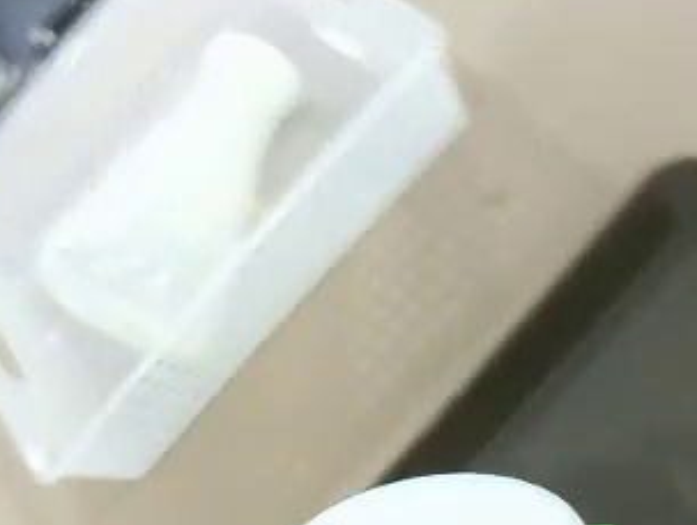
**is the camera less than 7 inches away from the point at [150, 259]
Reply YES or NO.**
NO

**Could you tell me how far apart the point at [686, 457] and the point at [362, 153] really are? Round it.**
Just about 20 centimeters.

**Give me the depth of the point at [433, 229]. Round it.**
Somewhere near 42 centimeters.

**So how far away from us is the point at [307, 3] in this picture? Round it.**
I'd say 50 centimeters.

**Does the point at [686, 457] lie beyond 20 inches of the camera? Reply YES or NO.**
NO

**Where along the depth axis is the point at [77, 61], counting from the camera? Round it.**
The point at [77, 61] sits about 48 centimeters away.

